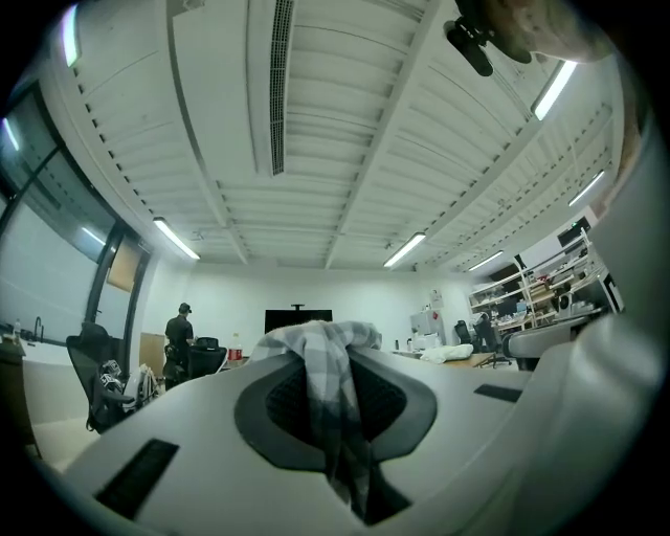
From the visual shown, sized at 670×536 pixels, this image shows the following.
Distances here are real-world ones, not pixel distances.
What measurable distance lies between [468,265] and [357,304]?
4543mm

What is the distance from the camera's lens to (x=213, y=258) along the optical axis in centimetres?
315.0

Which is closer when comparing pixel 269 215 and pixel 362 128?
pixel 362 128

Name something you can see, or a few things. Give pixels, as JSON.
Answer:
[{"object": "cloth", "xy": [332, 362]}]

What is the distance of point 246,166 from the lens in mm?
1211

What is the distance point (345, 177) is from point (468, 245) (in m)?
3.717

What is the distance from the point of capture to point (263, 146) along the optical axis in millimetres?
1073

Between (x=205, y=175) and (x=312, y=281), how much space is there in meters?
2.804

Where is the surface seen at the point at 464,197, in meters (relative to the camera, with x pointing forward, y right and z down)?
(2.008, 2.123, -1.101)

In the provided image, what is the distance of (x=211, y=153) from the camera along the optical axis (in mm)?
1005

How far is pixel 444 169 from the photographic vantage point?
1.621m

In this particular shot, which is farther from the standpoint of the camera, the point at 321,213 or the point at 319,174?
the point at 321,213

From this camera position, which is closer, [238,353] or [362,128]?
[238,353]

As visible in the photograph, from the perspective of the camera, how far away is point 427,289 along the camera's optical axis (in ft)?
13.967

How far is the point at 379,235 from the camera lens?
3004 millimetres

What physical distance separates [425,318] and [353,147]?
364.7cm

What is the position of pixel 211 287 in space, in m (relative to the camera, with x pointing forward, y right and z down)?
(2.927, -2.630, 0.484)

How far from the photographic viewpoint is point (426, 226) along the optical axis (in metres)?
2.803
